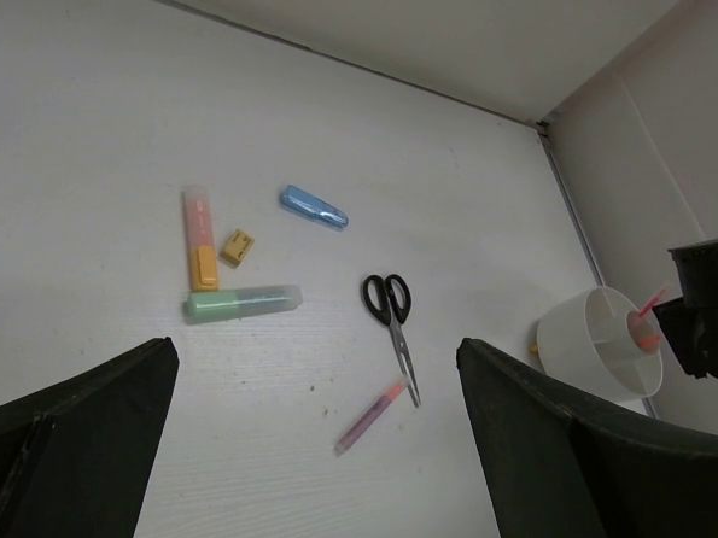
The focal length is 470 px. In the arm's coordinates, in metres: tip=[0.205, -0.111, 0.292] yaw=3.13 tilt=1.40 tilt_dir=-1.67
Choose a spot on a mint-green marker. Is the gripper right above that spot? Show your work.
Mint-green marker: pixel (206, 306)
Going straight down, the gripper lands at: (165, 466)
Gap right in the picture ≈ 0.011 m
Gap up in the picture ≈ 0.137 m
Picture right, in the arm's axes = (cos(yaw), sin(yaw)) = (cos(3.13), sin(3.13)) = (-1.000, 0.012)
Picture up, in the arm's axes = (-sin(yaw), cos(yaw)) = (-0.012, -1.000)
Move = gap right * picture right + gap up * picture up = 0.011 * (-1.000, 0.012) + 0.137 * (-0.012, -1.000) = (-0.013, -0.137) m
Goal = tip + move = (0.205, -0.111) + (-0.013, -0.137) = (0.192, -0.248) m
Distance to move = sqrt((-0.013)^2 + (-0.137)^2) = 0.138 m
Lined up (within 0.02 m)? 0.138 >= 0.02, so no
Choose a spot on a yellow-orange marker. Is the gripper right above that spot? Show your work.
Yellow-orange marker: pixel (202, 252)
Going straight down, the gripper lands at: (165, 466)
Gap right in the picture ≈ 0.001 m
Gap up in the picture ≈ 0.193 m
Picture right, in the arm's axes = (cos(yaw), sin(yaw)) = (cos(3.13), sin(3.13)) = (-1.000, 0.012)
Picture up, in the arm's axes = (-sin(yaw), cos(yaw)) = (-0.012, -1.000)
Move = gap right * picture right + gap up * picture up = 0.001 * (-1.000, 0.012) + 0.193 * (-0.012, -1.000) = (-0.003, -0.193) m
Goal = tip + move = (0.205, -0.111) + (-0.003, -0.193) = (0.202, -0.304) m
Distance to move = sqrt((-0.003)^2 + (-0.193)^2) = 0.193 m
Lined up (within 0.02 m)? 0.193 >= 0.02, so no
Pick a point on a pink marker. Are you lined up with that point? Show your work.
Pink marker: pixel (368, 419)
Going straight down, the gripper lands at: (165, 466)
Gap right in the picture ≈ 0.189 m
Gap up in the picture ≈ 0.057 m
Picture right, in the arm's axes = (cos(yaw), sin(yaw)) = (cos(3.13), sin(3.13)) = (-1.000, 0.012)
Picture up, in the arm's axes = (-sin(yaw), cos(yaw)) = (-0.012, -1.000)
Move = gap right * picture right + gap up * picture up = 0.189 * (-1.000, 0.012) + 0.057 * (-0.012, -1.000) = (-0.190, -0.055) m
Goal = tip + move = (0.205, -0.111) + (-0.190, -0.055) = (0.015, -0.166) m
Distance to move = sqrt((-0.190)^2 + (-0.055)^2) = 0.198 m
Lined up (within 0.02 m)? 0.198 >= 0.02, so no
